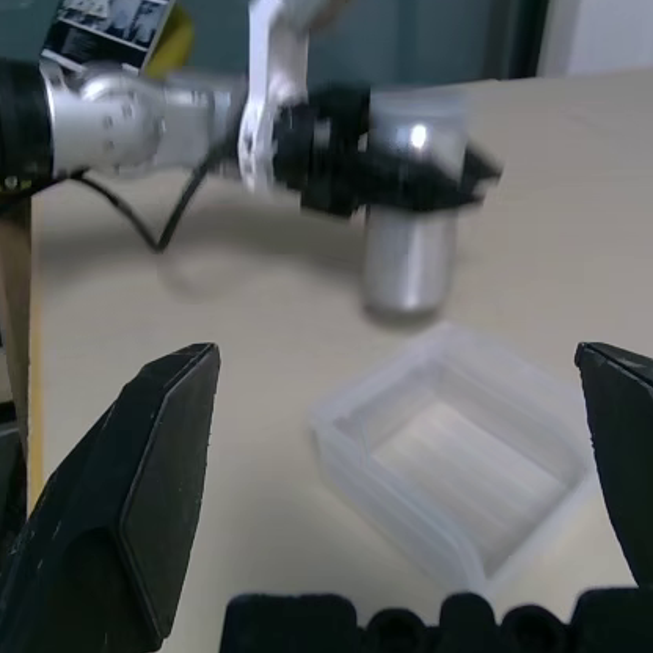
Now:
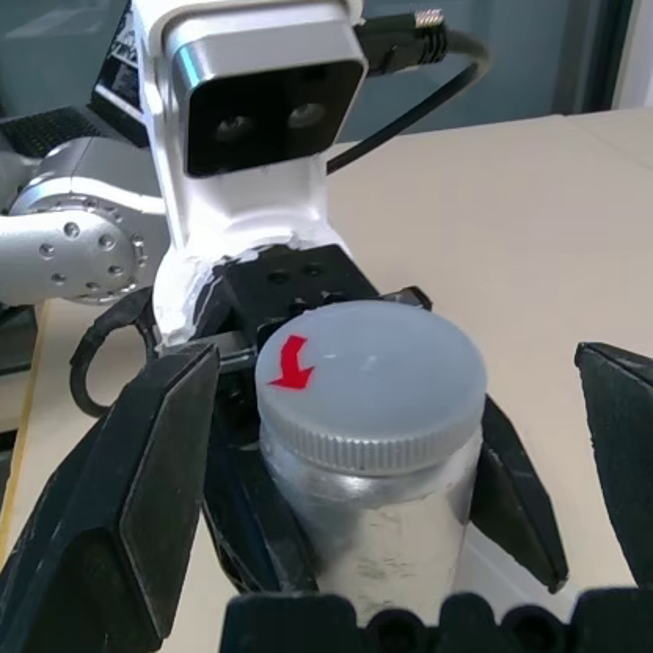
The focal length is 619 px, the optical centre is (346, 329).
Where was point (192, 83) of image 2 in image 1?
out of view
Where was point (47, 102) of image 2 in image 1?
out of view
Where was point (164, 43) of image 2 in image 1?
out of view
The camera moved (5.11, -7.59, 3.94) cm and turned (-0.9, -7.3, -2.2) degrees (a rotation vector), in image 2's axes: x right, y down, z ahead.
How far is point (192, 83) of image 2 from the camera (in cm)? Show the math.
Same point in image 1: out of view, so can't triangulate
Estimated depth ≈ 14.2 cm
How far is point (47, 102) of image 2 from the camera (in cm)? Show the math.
Same point in image 1: out of view, so can't triangulate
Estimated depth ≈ 111.5 cm
